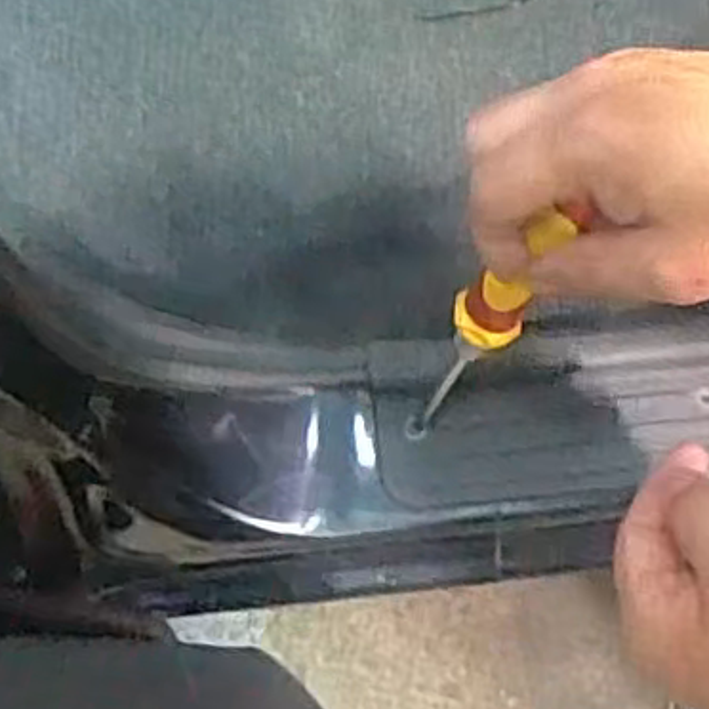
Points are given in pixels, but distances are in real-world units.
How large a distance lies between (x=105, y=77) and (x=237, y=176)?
0.097 m

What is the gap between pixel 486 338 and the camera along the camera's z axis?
483 millimetres

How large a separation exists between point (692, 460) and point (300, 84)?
30.3cm

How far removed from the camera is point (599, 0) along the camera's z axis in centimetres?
62.8

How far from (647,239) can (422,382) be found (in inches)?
8.57

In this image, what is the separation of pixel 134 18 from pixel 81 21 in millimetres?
31

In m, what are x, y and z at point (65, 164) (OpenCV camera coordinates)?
(-0.160, -0.105, 0.630)

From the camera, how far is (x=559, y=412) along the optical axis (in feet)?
1.893

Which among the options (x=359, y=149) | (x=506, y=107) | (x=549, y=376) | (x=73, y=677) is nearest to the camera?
(x=73, y=677)

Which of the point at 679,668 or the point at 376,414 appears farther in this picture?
the point at 376,414

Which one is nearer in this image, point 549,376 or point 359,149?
point 549,376

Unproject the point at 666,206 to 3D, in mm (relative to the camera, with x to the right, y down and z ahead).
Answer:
(101, -48, 366)

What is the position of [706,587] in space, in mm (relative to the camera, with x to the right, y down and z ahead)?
(126, 83, 423)

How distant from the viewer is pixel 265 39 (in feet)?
2.092

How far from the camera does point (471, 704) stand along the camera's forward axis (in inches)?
39.15

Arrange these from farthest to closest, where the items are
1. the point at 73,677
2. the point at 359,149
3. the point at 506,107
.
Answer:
the point at 359,149
the point at 506,107
the point at 73,677

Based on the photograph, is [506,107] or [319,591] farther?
[319,591]

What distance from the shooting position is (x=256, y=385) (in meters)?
0.561

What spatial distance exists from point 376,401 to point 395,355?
0.97 inches

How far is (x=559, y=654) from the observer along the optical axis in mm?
1002

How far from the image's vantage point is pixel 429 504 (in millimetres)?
575

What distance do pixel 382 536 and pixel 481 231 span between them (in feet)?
0.741

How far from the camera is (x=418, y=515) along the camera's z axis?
22.73 inches
